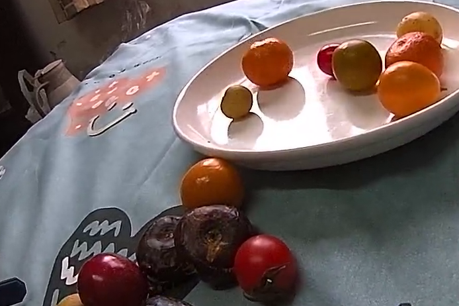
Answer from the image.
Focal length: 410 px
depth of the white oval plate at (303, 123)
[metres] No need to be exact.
0.29 metres

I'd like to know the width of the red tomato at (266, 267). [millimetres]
31 millimetres

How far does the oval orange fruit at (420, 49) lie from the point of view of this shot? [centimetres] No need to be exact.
25 centimetres

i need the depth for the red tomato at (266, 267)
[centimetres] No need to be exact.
18 centimetres

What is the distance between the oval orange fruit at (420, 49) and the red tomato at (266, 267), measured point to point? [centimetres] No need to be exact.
18 centimetres

